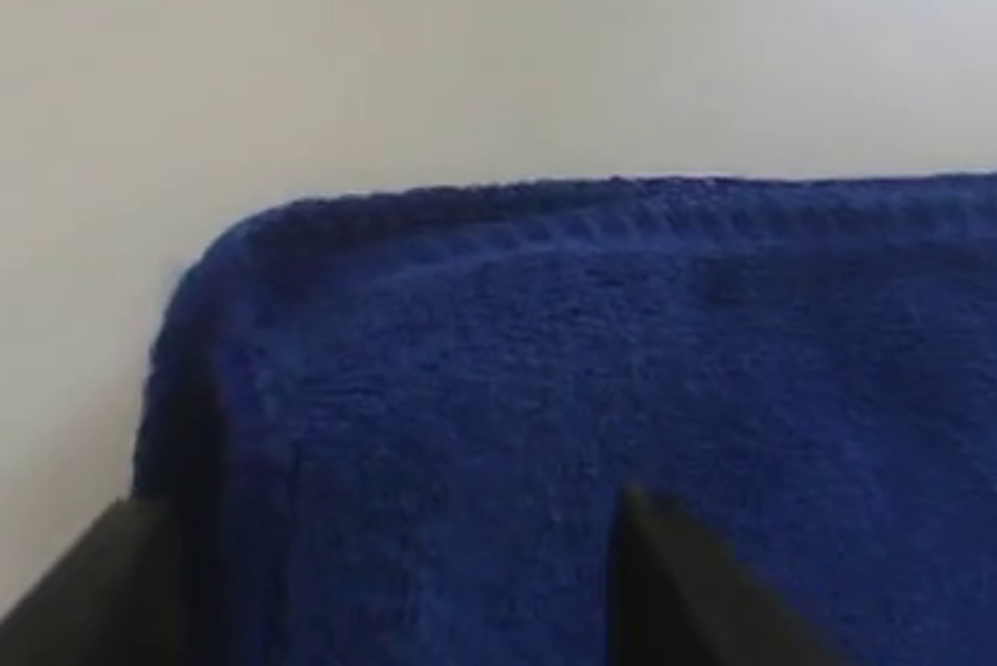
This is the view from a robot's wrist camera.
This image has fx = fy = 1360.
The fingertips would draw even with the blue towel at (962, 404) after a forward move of 46 mm.
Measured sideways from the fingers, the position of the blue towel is 69 mm to the right.
